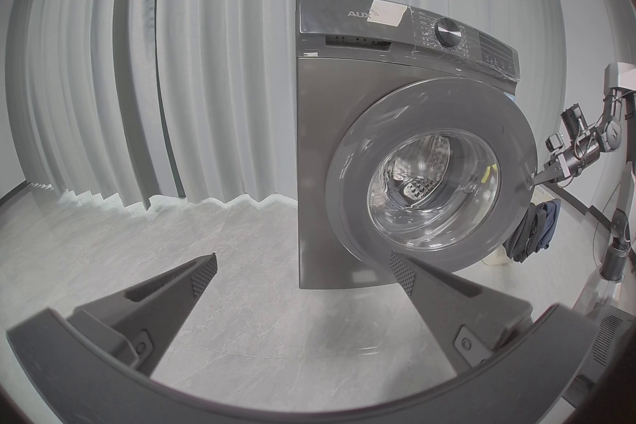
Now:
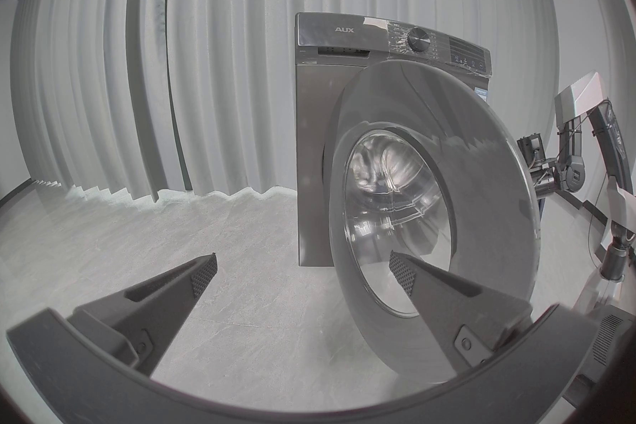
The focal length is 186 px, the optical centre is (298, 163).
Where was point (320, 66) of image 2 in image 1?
[325, 61]
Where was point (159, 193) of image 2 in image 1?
[151, 199]
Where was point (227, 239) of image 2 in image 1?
[221, 255]
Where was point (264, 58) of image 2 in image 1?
[261, 54]
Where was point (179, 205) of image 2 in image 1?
[171, 213]
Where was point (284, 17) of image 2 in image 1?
[284, 9]
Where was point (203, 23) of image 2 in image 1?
[194, 17]
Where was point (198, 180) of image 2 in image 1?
[192, 186]
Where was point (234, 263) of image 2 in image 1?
[228, 283]
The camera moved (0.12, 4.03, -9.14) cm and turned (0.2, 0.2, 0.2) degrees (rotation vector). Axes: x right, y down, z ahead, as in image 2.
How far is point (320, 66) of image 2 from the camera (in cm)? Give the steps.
Same point in image 1: (325, 61)
Lens distortion: too large to triangulate
Depth ≈ 38.9 cm
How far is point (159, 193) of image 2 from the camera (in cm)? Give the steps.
Same point in image 1: (151, 199)
Lens distortion: too large to triangulate
Depth ≈ 113.1 cm
